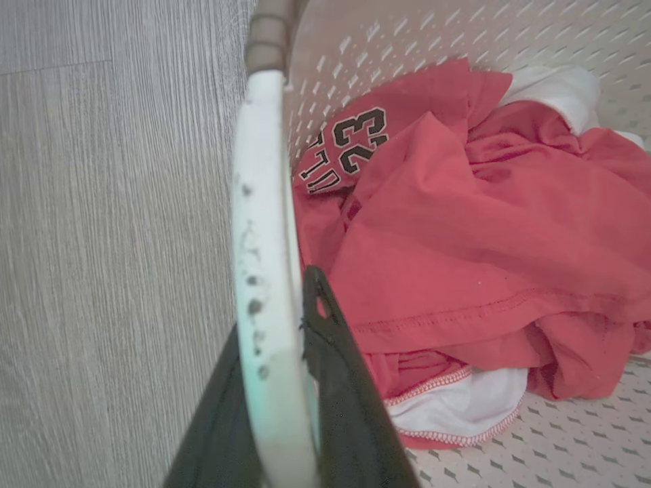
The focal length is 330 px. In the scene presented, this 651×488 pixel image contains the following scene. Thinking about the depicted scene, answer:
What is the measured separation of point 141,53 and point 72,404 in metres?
0.282

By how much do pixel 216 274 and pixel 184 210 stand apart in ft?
0.184

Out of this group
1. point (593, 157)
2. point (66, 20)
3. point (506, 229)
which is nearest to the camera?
point (506, 229)

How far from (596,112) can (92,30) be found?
366mm

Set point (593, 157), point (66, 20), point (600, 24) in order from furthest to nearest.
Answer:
point (66, 20), point (593, 157), point (600, 24)

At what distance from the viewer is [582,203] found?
0.597ft

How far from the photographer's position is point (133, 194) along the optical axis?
0.794ft

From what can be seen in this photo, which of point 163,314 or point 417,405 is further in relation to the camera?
point 163,314

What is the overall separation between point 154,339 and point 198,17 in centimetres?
25.5

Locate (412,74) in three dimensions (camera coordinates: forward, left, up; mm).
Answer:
(173, -46, 90)

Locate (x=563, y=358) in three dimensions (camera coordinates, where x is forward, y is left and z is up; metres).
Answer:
(0.180, -0.125, -0.060)

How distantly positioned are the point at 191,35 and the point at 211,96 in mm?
51

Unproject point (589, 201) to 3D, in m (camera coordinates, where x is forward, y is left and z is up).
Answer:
(0.183, -0.143, 0.023)

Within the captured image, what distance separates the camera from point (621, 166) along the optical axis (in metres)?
0.206

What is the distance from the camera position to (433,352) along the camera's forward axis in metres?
0.170

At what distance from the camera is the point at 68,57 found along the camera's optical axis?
9.13 inches

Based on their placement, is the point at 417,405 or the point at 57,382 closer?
the point at 417,405

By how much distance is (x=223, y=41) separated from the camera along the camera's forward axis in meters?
0.248

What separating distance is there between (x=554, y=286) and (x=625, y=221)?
0.244ft

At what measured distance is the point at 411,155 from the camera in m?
0.147

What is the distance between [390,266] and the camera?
0.154m

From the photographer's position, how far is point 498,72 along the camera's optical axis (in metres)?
0.189
